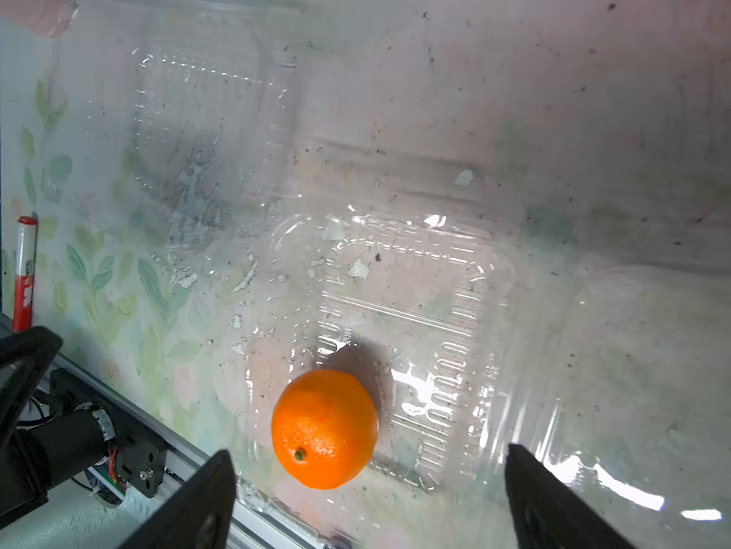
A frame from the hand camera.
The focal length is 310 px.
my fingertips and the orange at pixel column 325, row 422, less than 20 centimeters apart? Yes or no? Yes.
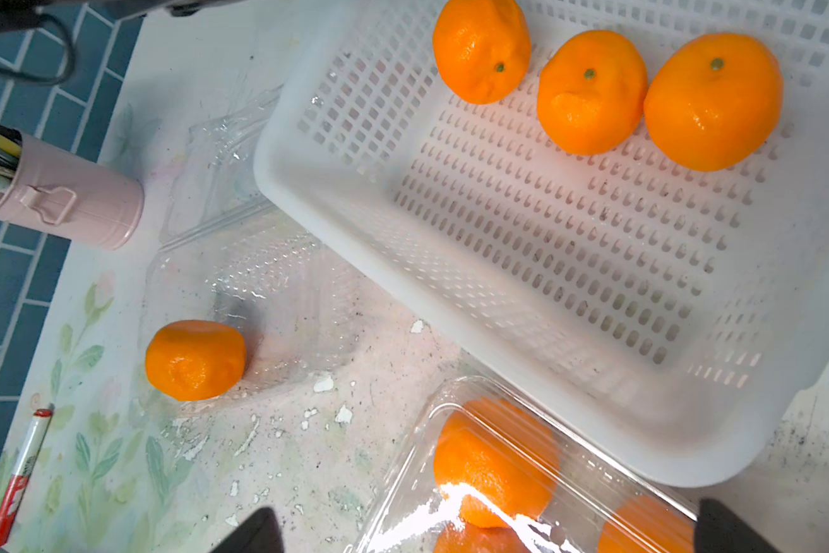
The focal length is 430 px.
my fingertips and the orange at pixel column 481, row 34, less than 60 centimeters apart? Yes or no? Yes.
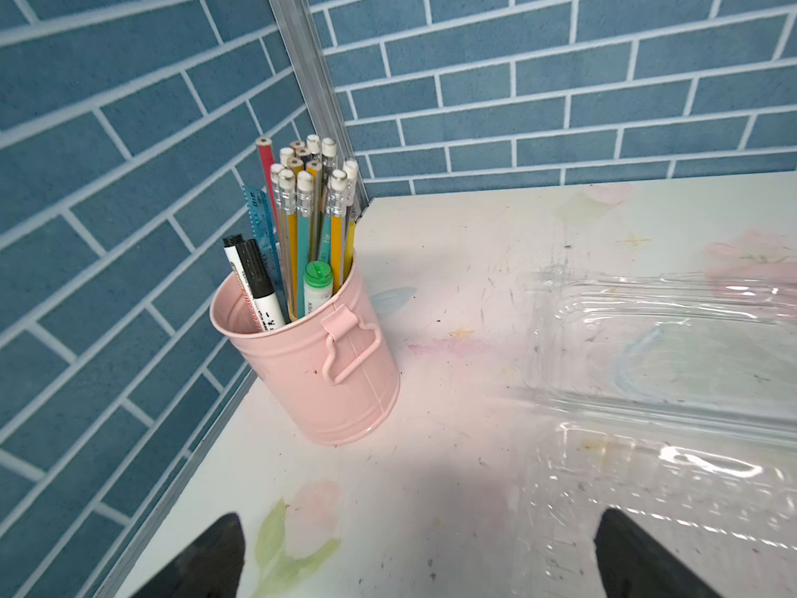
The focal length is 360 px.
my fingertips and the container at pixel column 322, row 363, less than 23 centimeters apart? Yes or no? Yes.
